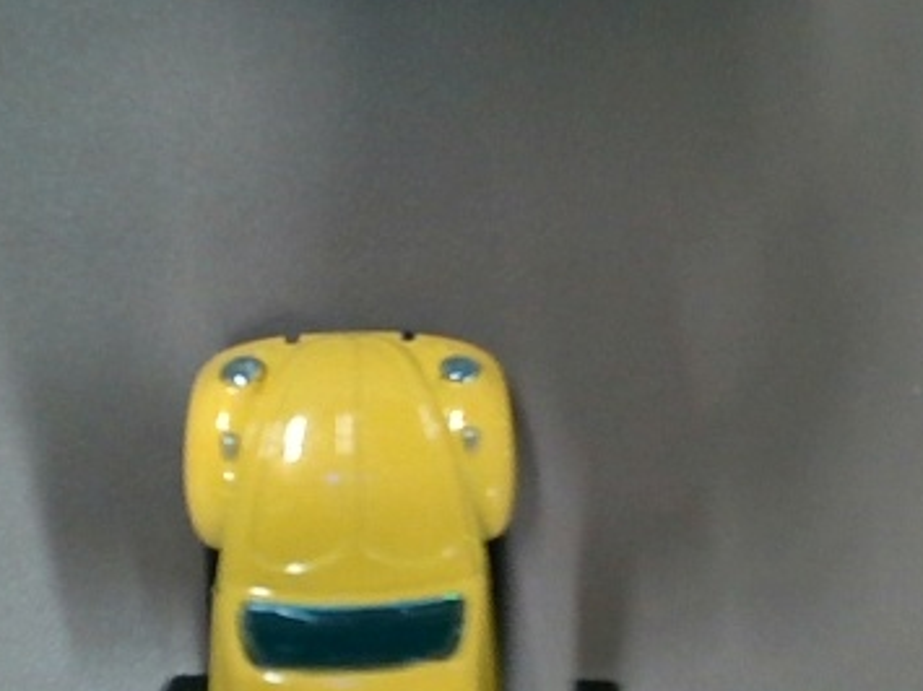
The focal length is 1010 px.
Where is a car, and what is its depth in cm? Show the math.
Location: (349, 453)
Edge pixels: (209, 658), (497, 658)
Apparent size = 497 - 209 = 288 px
Physical size ≈ 4.1 cm
Depth = focal length × physical size / apparent size = 1010 × 4.1 / 288 = 14.4 cm
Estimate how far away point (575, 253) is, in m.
0.164
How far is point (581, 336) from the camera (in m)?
0.166
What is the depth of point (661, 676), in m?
0.174
